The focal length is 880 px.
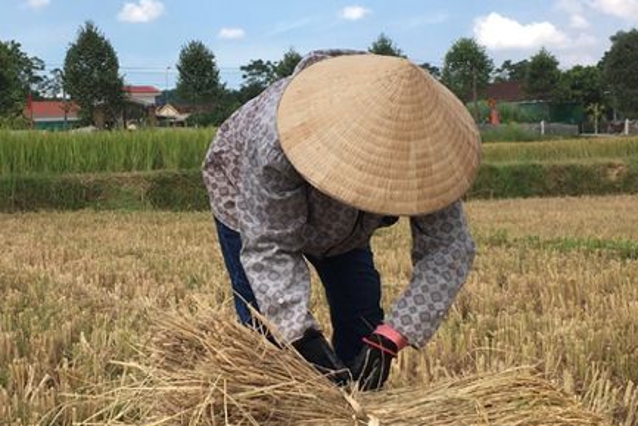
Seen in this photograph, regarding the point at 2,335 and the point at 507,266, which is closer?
the point at 2,335

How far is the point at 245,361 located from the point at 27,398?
1.30 m

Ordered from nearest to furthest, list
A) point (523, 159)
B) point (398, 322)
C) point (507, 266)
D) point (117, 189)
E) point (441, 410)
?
point (441, 410) → point (398, 322) → point (507, 266) → point (117, 189) → point (523, 159)

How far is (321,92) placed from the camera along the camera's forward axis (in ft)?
6.81

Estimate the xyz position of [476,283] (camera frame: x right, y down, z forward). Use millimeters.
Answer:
(923, 421, 5294)

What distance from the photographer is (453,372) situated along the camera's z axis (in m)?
3.15

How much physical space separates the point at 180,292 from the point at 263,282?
3.04 meters

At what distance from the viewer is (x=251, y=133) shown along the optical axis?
7.91 ft

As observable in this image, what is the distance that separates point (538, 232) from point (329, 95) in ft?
23.6

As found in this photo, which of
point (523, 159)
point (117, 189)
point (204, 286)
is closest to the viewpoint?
point (204, 286)

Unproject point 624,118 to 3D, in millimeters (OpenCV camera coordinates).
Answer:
(20921, -6435, 63778)

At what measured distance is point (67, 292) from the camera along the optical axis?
16.6 ft

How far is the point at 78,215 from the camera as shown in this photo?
1115cm

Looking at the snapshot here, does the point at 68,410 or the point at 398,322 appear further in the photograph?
the point at 68,410

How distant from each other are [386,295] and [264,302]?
3.05m

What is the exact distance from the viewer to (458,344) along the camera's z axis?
3.44m

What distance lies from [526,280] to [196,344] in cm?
373

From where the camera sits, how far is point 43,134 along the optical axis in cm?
1353

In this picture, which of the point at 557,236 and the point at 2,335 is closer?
the point at 2,335

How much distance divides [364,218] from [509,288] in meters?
2.83

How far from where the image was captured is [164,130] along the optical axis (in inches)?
581

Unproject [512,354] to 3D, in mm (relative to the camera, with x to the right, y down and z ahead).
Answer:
(676, 500, 3161)

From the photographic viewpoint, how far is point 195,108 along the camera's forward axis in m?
55.7
